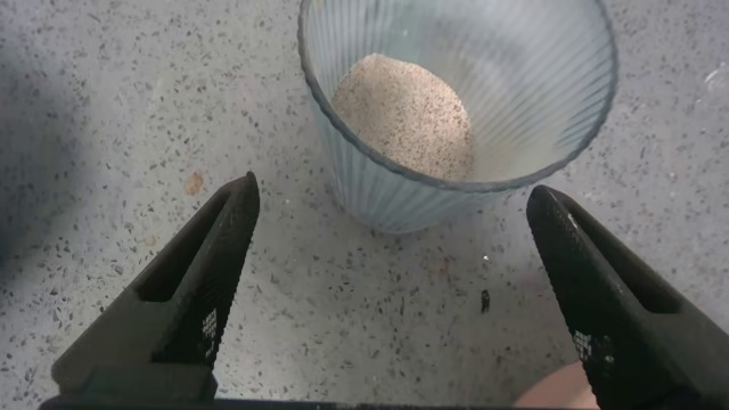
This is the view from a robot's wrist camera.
- From this vantage point, how far off is the spot at [171, 32]?
[A] 41.9 centimetres
[B] 5.2 centimetres
[C] 10.4 centimetres
[D] 20.9 centimetres
- D
- how far away is the spot at [343, 285] from the camera in this shot
[A] 18.4 centimetres
[B] 9.3 centimetres
[C] 4.7 centimetres
[D] 36.4 centimetres
- A
- Estimate depth: the spot at [152, 284].
[A] 4.7 centimetres
[B] 7.5 centimetres
- B
- How far away from the viewer does the spot at [165, 108] sit?
[A] 19.8 centimetres
[B] 35.2 centimetres
- A
